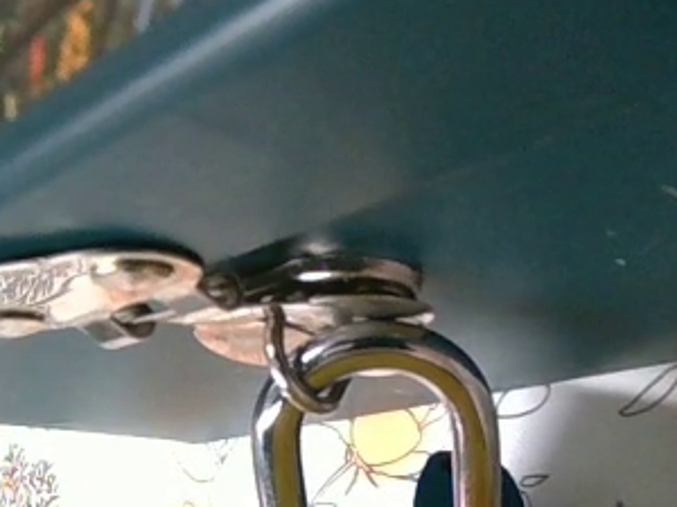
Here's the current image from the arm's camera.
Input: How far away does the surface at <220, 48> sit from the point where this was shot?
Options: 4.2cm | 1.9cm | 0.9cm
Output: 4.2cm
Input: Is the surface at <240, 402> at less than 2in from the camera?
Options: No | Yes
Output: No
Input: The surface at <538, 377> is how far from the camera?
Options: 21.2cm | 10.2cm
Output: 10.2cm
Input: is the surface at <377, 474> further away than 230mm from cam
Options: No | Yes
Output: No
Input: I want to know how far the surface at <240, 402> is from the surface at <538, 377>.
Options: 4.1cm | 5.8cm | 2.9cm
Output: 4.1cm
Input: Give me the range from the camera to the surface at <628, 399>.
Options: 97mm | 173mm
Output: 97mm
